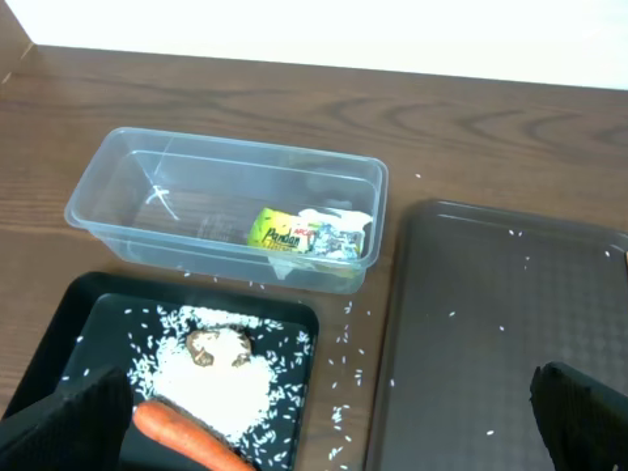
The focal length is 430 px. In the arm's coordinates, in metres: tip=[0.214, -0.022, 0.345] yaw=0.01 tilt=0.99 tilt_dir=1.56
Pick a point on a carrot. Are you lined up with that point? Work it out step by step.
Carrot: pixel (164, 425)
Going straight down, the gripper lands at: (321, 461)
Gap right in the picture ≈ -0.148 m
Gap up in the picture ≈ 0.027 m
Picture right, in the arm's axes = (cos(yaw), sin(yaw)) = (cos(0.01), sin(0.01)) = (1.000, 0.010)
Picture up, in the arm's axes = (-sin(yaw), cos(yaw)) = (-0.010, 1.000)
Move = gap right × picture right + gap up × picture up = -0.148 × (1.000, 0.010) + 0.027 × (-0.010, 1.000) = (-0.148, 0.026) m
Goal = tip + move = (0.214, -0.022) + (-0.148, 0.026) = (0.066, 0.004) m
Distance to move = √((-0.148)² + 0.026²) = 0.150 m
Lined up (within 0.02 m)? 0.150 ≥ 0.02, so no
